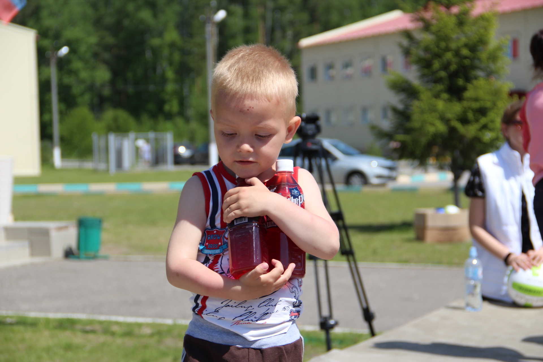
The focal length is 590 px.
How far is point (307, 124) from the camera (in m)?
4.297
